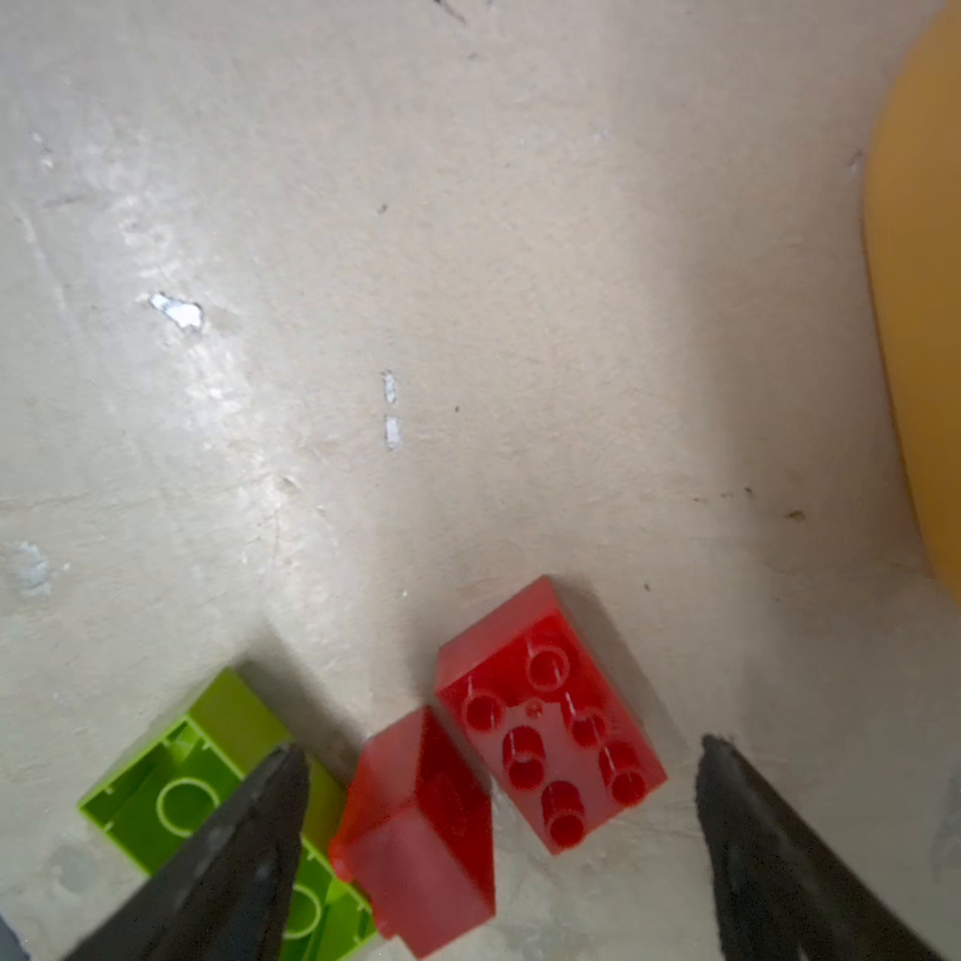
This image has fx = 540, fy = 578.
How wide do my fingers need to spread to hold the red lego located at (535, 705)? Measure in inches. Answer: about 1.2in
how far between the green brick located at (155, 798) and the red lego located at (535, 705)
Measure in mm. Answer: about 86mm
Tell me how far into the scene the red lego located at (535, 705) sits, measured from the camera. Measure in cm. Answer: about 11.9cm
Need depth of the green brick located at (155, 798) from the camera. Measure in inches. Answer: about 4.7in
